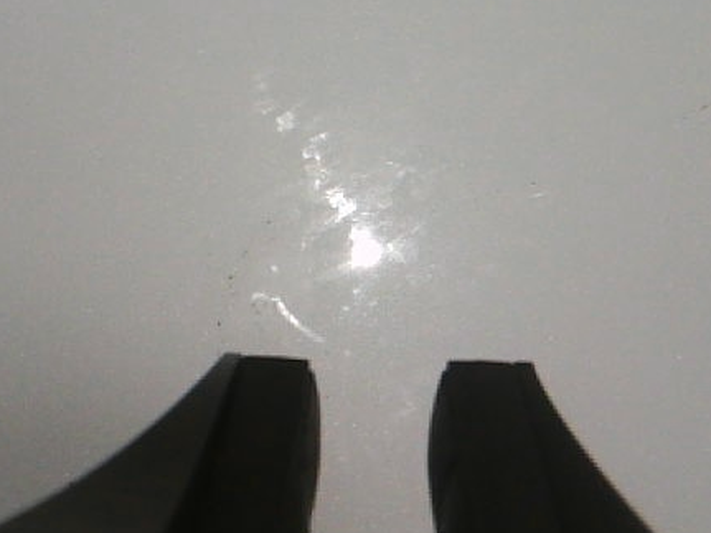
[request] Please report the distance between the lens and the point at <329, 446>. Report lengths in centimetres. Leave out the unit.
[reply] 29.4
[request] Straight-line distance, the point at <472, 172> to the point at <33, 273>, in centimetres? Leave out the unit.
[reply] 18.8
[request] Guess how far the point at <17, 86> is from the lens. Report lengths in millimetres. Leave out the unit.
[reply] 391
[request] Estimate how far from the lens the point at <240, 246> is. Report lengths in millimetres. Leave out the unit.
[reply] 337
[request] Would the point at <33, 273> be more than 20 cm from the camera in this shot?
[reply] Yes.
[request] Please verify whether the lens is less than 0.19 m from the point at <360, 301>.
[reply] No.
